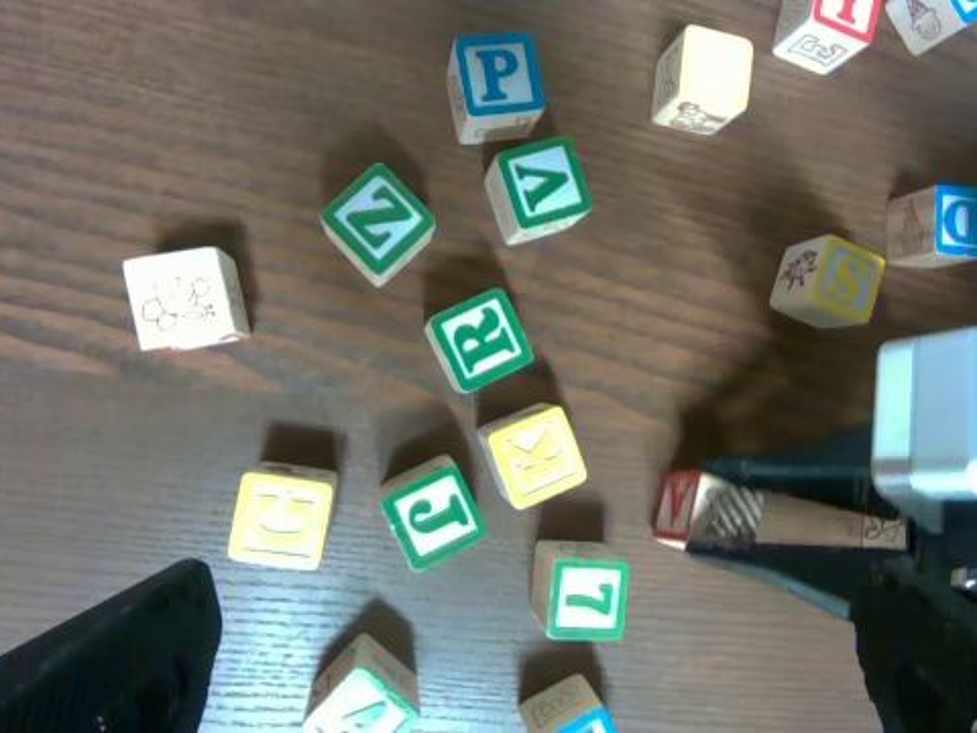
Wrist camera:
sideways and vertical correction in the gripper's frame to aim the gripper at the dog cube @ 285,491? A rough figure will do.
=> left: 8 centimetres, down: 6 centimetres
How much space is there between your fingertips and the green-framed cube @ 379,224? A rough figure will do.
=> 17 centimetres
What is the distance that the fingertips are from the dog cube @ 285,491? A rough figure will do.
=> 15 centimetres
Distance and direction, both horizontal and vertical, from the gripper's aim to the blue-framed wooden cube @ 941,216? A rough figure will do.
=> right: 18 centimetres, up: 1 centimetre
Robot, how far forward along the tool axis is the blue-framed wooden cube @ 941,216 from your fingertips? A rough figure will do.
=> 21 centimetres
